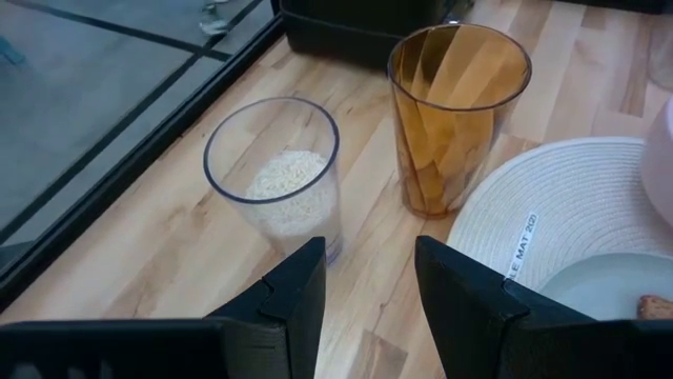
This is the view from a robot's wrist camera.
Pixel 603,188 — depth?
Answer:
33.4 cm
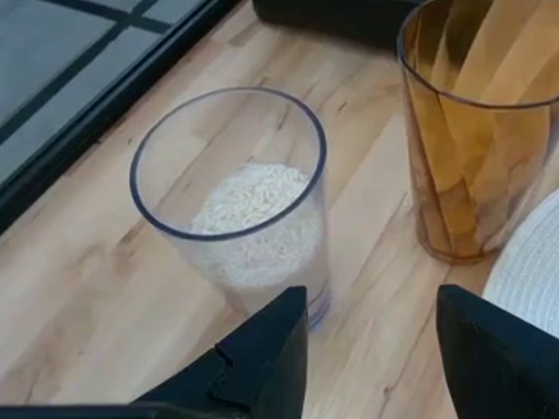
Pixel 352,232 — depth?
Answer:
35.8 cm
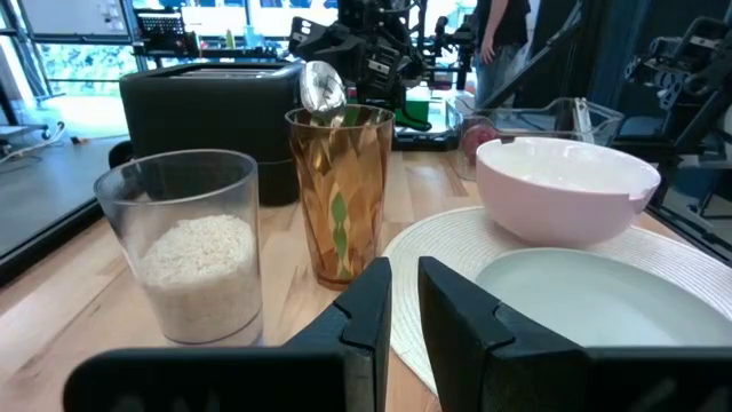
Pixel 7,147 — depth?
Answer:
338.9 cm
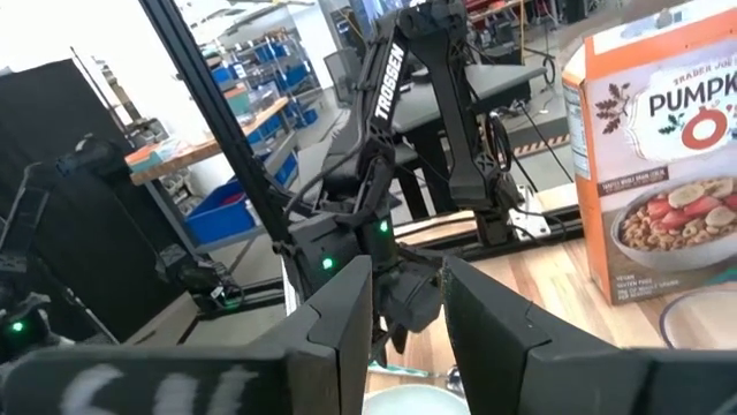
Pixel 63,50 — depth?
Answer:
298.2 cm
